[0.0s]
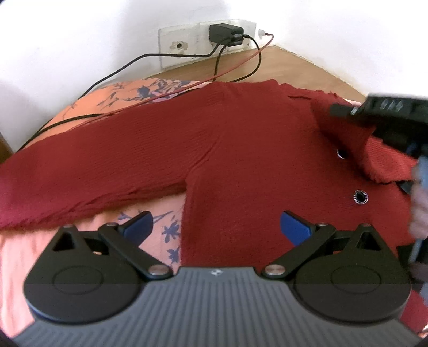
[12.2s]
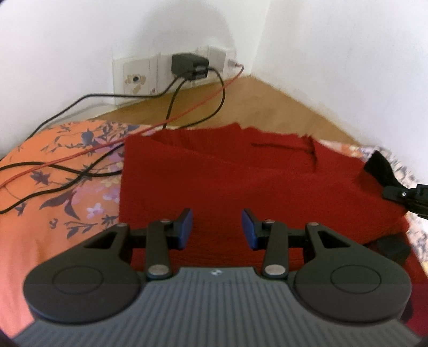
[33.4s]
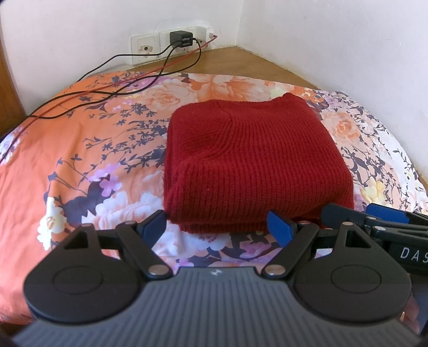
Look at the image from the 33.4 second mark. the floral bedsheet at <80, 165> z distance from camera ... 0.258 m
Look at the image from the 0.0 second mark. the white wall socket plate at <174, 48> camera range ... 0.345 m
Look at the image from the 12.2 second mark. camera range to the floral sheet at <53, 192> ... 0.179 m
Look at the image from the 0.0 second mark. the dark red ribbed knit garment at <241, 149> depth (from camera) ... 0.235 m
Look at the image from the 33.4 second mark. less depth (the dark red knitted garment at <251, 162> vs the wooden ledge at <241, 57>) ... The dark red knitted garment
